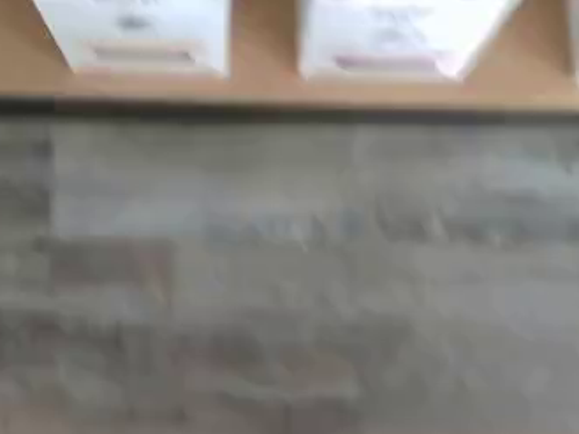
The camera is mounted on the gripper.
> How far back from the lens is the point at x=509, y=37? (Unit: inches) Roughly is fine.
32 in
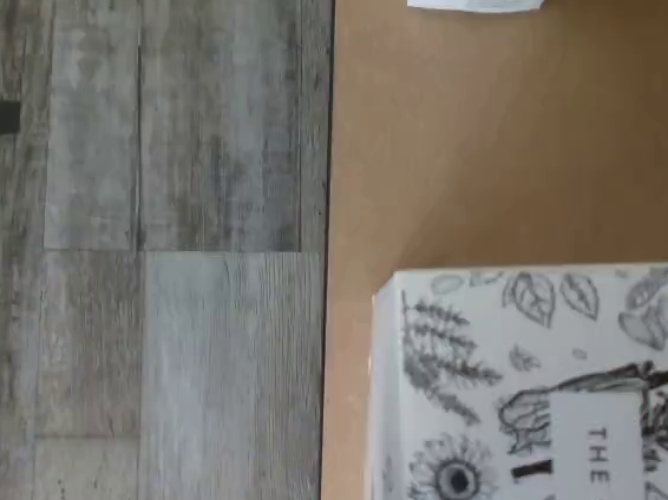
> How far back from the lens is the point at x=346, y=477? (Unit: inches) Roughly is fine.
12 in
